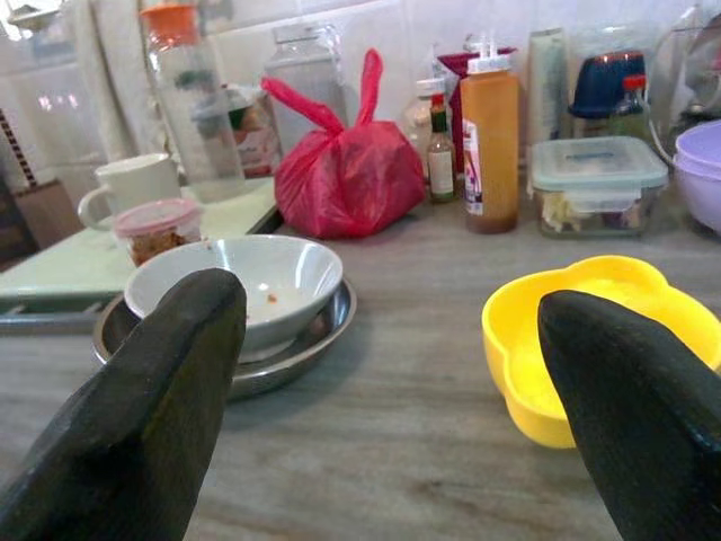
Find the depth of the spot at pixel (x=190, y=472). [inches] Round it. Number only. 3
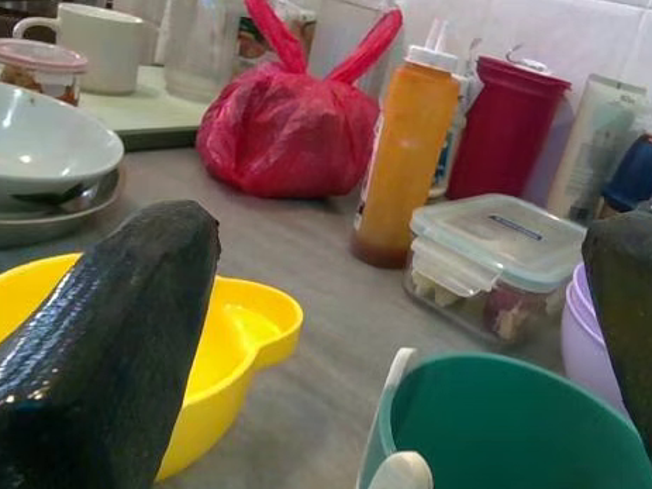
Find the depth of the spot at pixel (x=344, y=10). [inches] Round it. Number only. 30
